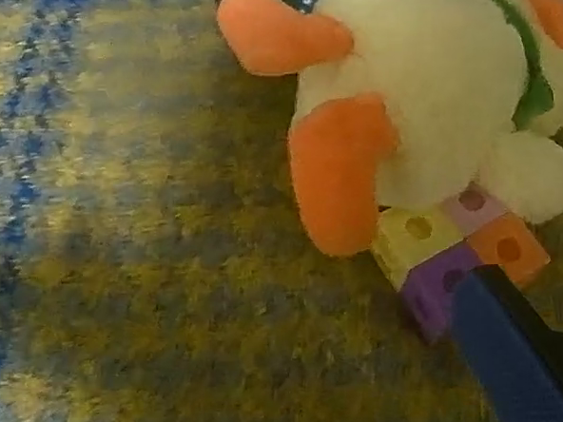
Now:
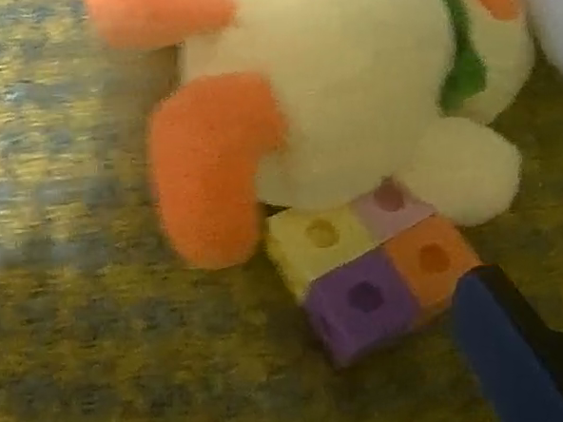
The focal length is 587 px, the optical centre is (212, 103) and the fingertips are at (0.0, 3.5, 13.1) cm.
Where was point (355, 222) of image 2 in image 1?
[444, 219]
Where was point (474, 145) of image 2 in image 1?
[540, 155]
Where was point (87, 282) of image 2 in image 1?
[211, 273]
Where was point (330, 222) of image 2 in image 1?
[425, 219]
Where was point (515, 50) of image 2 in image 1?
out of view
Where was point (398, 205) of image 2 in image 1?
[479, 205]
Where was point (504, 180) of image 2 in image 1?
out of view
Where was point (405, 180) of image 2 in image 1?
[485, 184]
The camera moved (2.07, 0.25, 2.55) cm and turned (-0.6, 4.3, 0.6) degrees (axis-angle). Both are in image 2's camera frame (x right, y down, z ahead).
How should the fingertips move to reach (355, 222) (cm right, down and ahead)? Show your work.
Same point in image 1: (444, 219)
Lens distortion: too large to triangulate
Estimated depth ≈ 13.7 cm
Right of the camera = (x − centre x) × depth ÷ focal length = (355 − 212) × 13.7 ÷ 587 = 3.3 cm
Down from the camera = (y − centre y) × depth ÷ focal length = (222 − 103) × 13.7 ÷ 587 = 2.8 cm
From the fingertips = (right, down, depth) − fingertips = (3.3, 2.8, 13.7) − (0.0, 3.5, 13.1) = (3.3, -0.7, 0.6) cm
Would the fingertips close on that exact spot? maybe
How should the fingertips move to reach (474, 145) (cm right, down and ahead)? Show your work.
Same point in image 1: (540, 155)
Lens distortion: too large to triangulate
Estimated depth ≈ 14.0 cm
Right of the camera ≈ 6.7 cm
Down from the camera ≈ 1.1 cm
From the fingertips = (right, down, depth) − fingertips = (6.7, 1.1, 14.0) − (0.0, 3.5, 13.1) = (6.7, -2.4, 0.9) cm
Would the fingertips close on that exact spot? no
